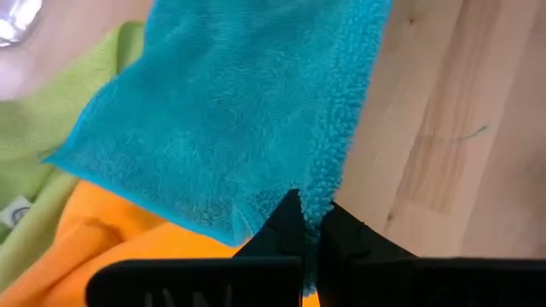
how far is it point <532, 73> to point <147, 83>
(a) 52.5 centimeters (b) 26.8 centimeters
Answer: (b) 26.8 centimeters
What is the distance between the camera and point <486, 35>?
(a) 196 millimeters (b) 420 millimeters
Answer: (a) 196 millimeters
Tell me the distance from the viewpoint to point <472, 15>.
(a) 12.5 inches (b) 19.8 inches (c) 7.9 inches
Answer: (c) 7.9 inches
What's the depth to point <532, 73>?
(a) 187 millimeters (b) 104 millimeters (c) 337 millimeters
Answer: (a) 187 millimeters
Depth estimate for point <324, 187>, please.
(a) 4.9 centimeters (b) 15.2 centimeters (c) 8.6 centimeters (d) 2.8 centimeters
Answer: (c) 8.6 centimeters
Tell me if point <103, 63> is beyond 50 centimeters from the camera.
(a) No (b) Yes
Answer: (a) No
